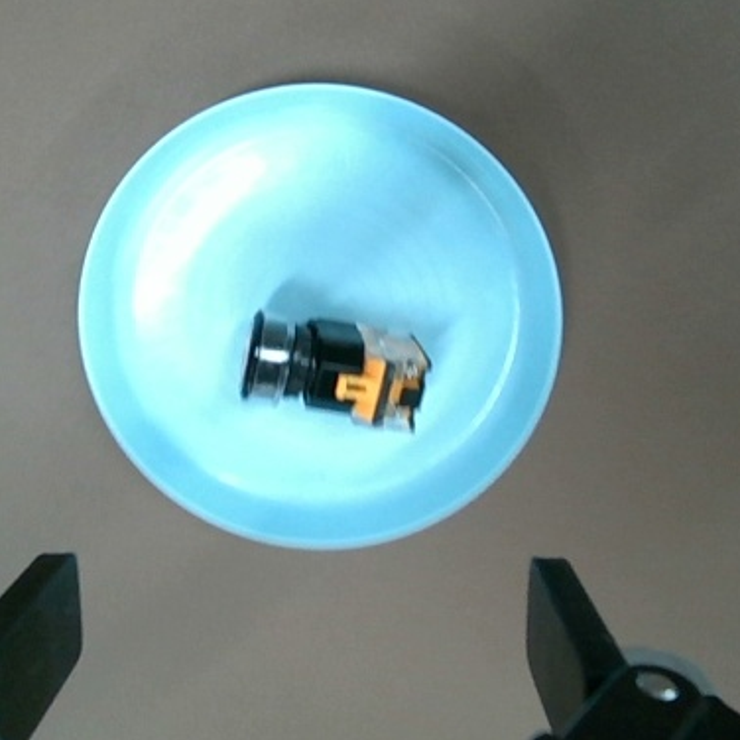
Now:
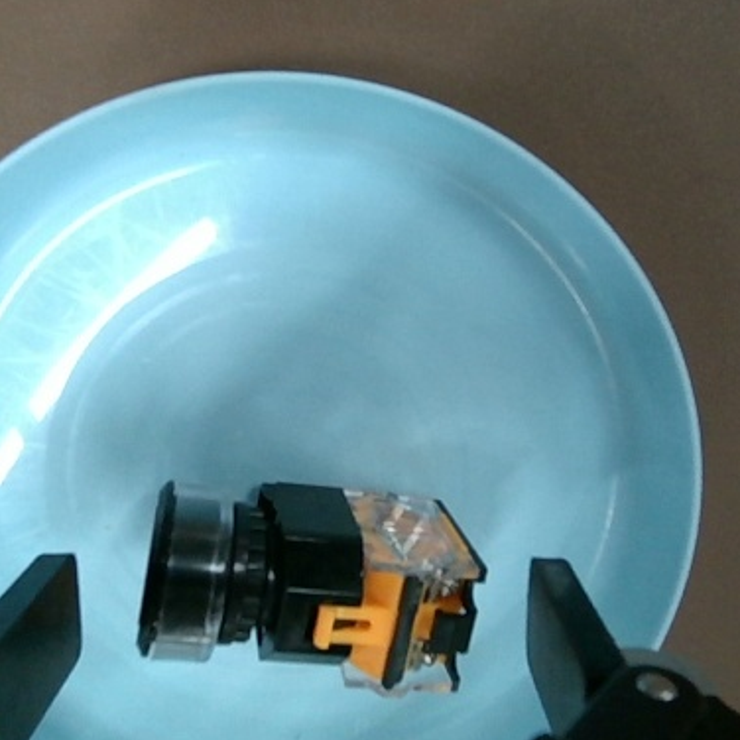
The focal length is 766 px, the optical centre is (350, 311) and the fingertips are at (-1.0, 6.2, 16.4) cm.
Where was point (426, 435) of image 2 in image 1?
[405, 296]
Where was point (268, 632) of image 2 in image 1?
[310, 391]
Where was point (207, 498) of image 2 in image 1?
[280, 321]
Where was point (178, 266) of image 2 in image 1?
[264, 189]
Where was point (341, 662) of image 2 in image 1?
[350, 409]
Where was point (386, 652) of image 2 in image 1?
[374, 405]
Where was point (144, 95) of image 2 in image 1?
[253, 95]
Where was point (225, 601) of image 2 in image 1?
[288, 373]
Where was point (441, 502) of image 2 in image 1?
[413, 335]
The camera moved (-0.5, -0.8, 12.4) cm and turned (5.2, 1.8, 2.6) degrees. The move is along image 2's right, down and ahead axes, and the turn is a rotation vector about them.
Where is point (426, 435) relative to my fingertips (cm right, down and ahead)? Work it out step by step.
In image 1: (405, 296)
Lens distortion: small
Corrected for the turn = (405, 296) rotated by (-5.2, -1.8, -2.6) degrees = (382, 364)
Disparity in y = 364 - 435 = -71 px
Pixels from centre = 364 - 311 = 53 px
Depth = (focal length * move down - pixels from centre * move ahead) / disparity = (766 * (-0.8) - 53 * 12.4) / (-71) = (-612.8 - 657.2) / (-71) = -1270 / (-71) = 17.9 cm
Right of the camera = (x - centre x) * depth / focal length = (426 - 350) * 17.9 / 766 = 1.8 cm
Down from the camera = (y - centre y) * depth / focal length = (435 - 311) * 17.9 / 766 = 2.9 cm
From the fingertips = (right, down, depth) - fingertips = (1.8, 2.9, 17.9) - (-1.0, 6.2, 16.4) = (2.8, -3.3, 1.5) cm
If I closed now, would that point be between the fingertips? no
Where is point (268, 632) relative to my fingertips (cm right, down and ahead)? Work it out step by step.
In image 1: (310, 391)
Lens distortion: small
Corrected for the turn = (310, 391) rotated by (-5.2, -1.8, -2.6) degrees = (290, 465)
Disparity in y = 465 - 632 = -167 px
Pixels from centre = 465 - 311 = 154 px
Depth = (focal length * move down - pixels from centre * move ahead) / disparity = (766 * (-0.8) - 154 * 12.4) / (-167) = (-612.8 - 1909.6) / (-167) = -2522.4 / (-167) = 15.1 cm
Right of the camera = (x - centre x) * depth / focal length = (268 - 350) * 15.1 / 766 = -1.6 cm
Down from the camera = (y - centre y) * depth / focal length = (632 - 311) * 15.1 / 766 = 6.3 cm
From the fingertips = (right, down, depth) - fingertips = (-1.6, 6.3, 15.1) - (-1.0, 6.2, 16.4) = (-0.6, 0.1, -1.3) cm
If I closed now, would that point be between the fingertips? yes
